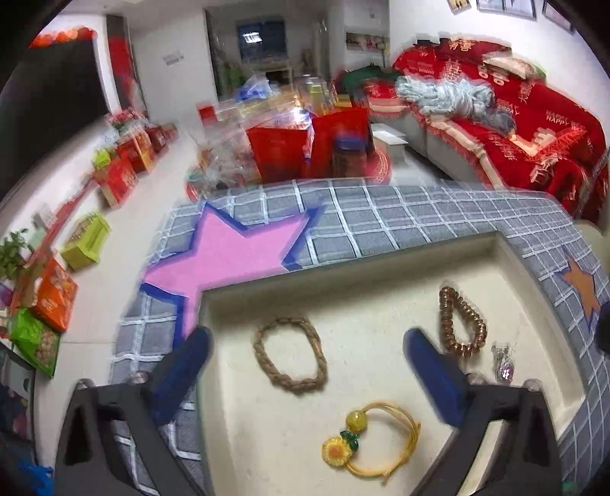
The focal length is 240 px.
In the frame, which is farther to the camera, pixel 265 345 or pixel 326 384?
pixel 265 345

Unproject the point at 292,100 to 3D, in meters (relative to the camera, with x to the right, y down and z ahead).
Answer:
(-0.055, -0.599, 0.730)

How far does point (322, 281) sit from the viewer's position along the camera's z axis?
6.79 inches

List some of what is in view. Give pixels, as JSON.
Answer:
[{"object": "shallow cream tray", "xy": [518, 292]}]

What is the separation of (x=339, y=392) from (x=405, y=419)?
0.050 m

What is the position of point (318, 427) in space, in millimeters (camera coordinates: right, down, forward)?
(7, 105, 122)

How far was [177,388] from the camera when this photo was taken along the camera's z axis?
0.068 metres

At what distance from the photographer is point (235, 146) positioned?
58.9 centimetres

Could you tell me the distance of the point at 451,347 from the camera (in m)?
0.141

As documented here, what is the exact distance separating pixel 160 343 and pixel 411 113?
167.4 centimetres

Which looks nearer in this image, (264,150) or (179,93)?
(264,150)

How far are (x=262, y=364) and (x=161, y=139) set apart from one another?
9.213 feet

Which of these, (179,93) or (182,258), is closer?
(182,258)

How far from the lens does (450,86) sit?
0.953 m

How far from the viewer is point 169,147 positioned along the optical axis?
2.250 m

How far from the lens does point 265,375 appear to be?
0.485 feet

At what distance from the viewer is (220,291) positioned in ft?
0.527

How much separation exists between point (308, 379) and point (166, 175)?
213.8cm
